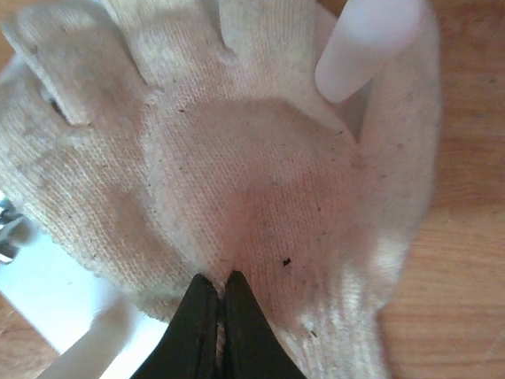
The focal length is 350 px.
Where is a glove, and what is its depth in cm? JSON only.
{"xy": [171, 141], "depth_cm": 10.4}
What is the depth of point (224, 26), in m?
0.11
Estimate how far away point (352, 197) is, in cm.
10.8
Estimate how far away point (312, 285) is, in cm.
10.4
